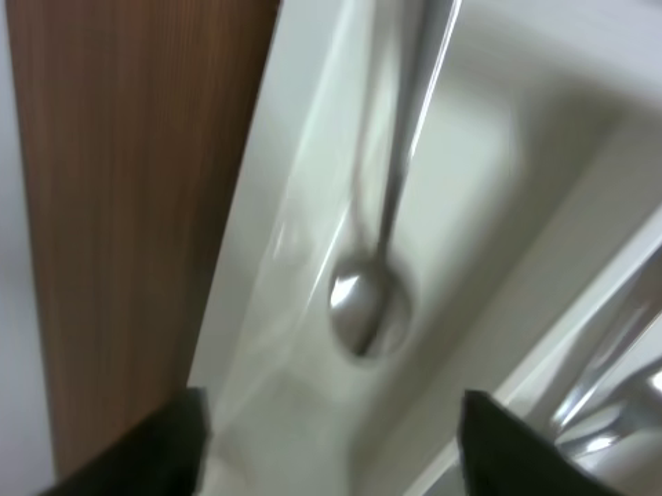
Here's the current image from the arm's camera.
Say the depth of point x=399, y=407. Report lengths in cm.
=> 22.8 cm
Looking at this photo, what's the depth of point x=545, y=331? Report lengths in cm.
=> 14.2 cm
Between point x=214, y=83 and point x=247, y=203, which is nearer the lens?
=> Point x=247, y=203
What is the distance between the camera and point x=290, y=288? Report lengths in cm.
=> 22.4 cm
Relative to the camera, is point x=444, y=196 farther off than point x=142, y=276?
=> No
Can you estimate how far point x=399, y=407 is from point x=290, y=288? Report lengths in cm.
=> 8.2 cm
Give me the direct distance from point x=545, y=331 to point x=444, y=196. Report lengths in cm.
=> 6.6 cm
